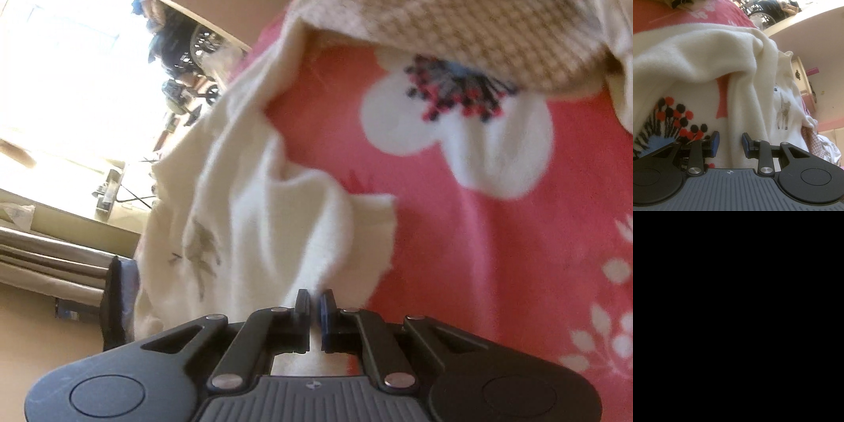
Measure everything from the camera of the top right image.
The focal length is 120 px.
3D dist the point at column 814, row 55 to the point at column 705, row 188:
170.7 centimetres
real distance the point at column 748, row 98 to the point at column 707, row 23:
15.1 centimetres
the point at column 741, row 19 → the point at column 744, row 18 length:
2.6 centimetres
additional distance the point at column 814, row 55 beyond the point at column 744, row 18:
91.1 centimetres
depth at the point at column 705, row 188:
4.8 centimetres
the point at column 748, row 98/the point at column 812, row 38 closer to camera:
the point at column 748, row 98
